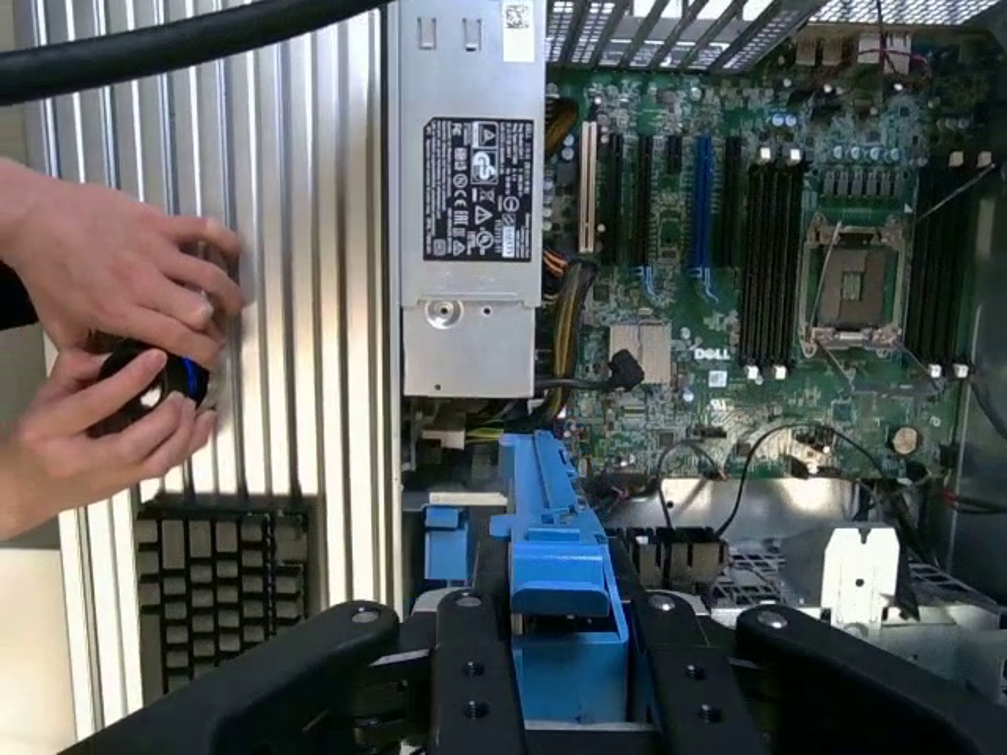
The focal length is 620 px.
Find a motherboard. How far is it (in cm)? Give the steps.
Position in the image: (771, 219)
Edge pixels: (769, 65), (769, 427)
Size in pixels = 427 − 65 = 362 px
True size ≈ 25.6 cm
Depth = focal length × true size ÷ size in pixels = 620 × 25.6 ÷ 362 = 43.8 cm
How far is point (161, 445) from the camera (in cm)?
40.8
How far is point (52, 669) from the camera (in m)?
0.579
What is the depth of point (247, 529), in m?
0.441
